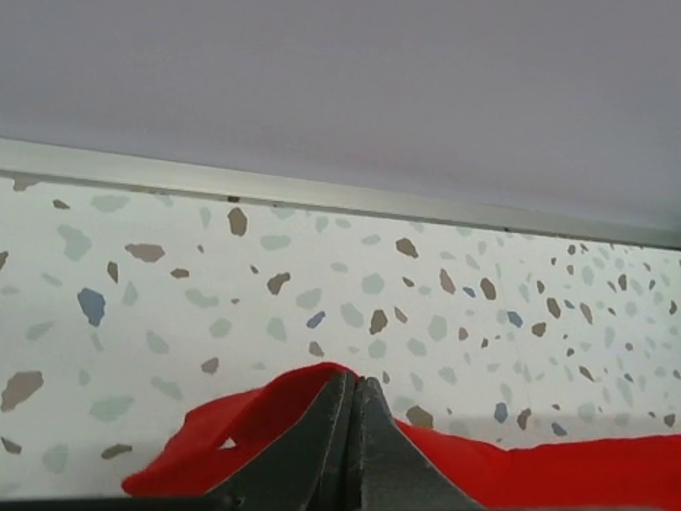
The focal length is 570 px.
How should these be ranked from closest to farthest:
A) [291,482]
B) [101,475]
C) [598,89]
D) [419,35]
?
1. [291,482]
2. [101,475]
3. [419,35]
4. [598,89]

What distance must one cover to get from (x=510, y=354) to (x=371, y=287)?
0.410ft

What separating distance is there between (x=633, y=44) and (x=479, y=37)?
97mm

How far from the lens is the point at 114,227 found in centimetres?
33.6

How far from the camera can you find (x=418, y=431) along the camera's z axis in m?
0.356

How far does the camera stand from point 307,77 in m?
0.319

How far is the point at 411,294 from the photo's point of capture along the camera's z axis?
16.05 inches

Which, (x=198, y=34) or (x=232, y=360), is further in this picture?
(x=232, y=360)

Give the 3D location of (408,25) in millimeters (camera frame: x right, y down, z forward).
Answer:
(35, -116, 292)

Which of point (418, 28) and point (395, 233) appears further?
point (395, 233)

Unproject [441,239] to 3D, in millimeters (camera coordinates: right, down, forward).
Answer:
(80, -12, 445)

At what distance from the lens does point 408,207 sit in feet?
1.479

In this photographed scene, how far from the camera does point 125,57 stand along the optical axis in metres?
0.290

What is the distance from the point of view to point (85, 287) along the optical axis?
314 millimetres

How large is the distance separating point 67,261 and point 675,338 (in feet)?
1.734

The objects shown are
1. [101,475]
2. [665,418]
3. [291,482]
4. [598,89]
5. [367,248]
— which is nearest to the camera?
[291,482]

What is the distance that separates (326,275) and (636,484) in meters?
0.282

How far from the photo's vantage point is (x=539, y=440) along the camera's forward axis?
15.82 inches

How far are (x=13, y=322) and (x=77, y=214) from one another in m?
0.069

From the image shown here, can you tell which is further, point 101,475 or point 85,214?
point 85,214

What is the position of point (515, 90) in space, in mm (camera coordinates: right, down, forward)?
(109, -101, 349)

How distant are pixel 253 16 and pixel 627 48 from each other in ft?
0.704

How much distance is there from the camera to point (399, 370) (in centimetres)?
37.6
